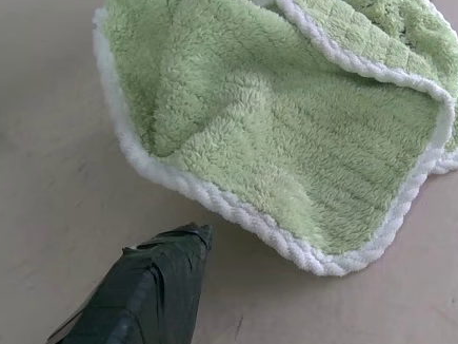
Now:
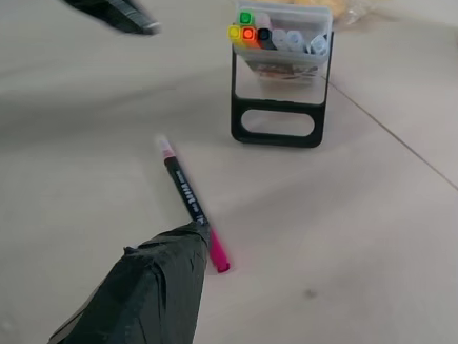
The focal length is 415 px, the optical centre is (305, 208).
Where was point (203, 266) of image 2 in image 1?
on the gripper
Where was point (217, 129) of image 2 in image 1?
out of view
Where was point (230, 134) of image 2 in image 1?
out of view
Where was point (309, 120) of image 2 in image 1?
out of view
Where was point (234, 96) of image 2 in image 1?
out of view
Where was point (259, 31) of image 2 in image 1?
out of view
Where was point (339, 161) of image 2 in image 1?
out of view
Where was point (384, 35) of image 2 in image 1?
out of view
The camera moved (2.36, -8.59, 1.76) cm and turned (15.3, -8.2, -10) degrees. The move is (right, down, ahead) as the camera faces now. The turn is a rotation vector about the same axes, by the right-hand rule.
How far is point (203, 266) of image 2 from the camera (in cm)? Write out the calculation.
Match in image 1: it moves with the camera, so can't triangulate
Depth ≈ 10.0 cm
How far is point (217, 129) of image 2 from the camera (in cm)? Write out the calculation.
Match in image 1: out of view, so can't triangulate
Depth ≈ 35.3 cm
